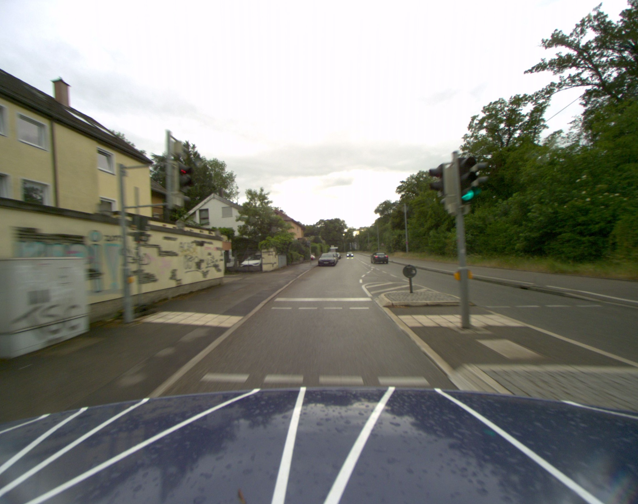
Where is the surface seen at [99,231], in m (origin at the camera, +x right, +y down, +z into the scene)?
(-4.85, -0.44, 5.48)

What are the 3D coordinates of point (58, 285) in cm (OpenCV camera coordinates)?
(-440, 58, 414)

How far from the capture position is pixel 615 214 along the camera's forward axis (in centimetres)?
1289

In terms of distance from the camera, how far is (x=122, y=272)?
525cm

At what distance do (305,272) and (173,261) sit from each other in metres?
12.6

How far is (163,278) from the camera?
7590 mm

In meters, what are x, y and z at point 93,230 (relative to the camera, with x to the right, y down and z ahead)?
(-4.86, -0.46, 5.33)

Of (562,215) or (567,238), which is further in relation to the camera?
(562,215)

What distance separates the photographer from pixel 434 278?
1517cm

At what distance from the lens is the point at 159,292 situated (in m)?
7.35

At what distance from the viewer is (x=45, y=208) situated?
10789mm

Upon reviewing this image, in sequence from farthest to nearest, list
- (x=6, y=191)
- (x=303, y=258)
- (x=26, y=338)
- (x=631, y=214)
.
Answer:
1. (x=303, y=258)
2. (x=631, y=214)
3. (x=6, y=191)
4. (x=26, y=338)

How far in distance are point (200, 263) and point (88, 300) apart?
15.7 feet

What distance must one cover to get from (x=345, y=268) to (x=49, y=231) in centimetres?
2143

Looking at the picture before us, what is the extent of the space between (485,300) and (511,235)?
1277cm

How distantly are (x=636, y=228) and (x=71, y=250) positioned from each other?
60.1ft

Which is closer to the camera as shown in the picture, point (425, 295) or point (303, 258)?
point (425, 295)

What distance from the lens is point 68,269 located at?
4.32 metres

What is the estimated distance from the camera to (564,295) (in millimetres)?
8721

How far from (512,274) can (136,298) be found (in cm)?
1672

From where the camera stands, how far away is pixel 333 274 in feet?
62.2

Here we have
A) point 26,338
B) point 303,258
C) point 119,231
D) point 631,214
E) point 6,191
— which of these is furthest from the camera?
point 303,258

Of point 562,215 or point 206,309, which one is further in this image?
point 562,215
